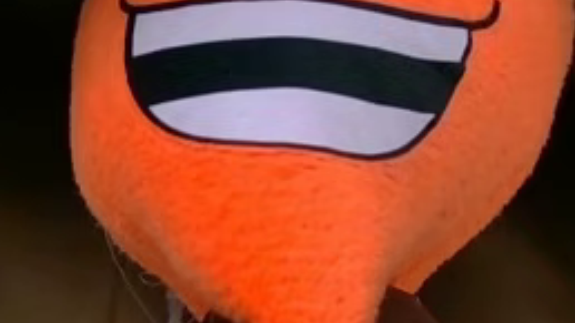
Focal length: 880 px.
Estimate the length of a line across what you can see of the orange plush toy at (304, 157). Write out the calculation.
Actual size ~ 5.4 cm
Edge pixels: (77, 43), (469, 240)
Size in the image = sqrt((469 - 77)**2 + (240 - 43)**2) = 439 px
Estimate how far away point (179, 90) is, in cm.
9.6
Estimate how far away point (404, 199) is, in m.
0.089
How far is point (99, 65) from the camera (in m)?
0.106
